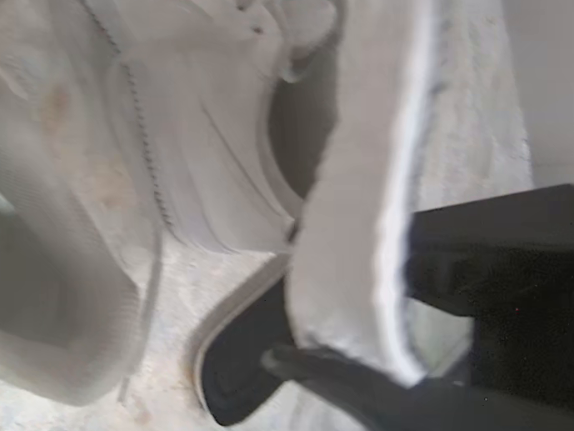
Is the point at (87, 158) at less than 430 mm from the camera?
yes
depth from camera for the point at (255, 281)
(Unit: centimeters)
Estimated at 39.7 cm.
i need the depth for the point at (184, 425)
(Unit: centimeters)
Maybe 35.0 cm.
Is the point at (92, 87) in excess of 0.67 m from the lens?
no
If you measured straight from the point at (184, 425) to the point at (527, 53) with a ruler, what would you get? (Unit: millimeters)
It comes to 589 mm.
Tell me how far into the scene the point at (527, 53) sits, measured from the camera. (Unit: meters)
It's 0.741 m away.
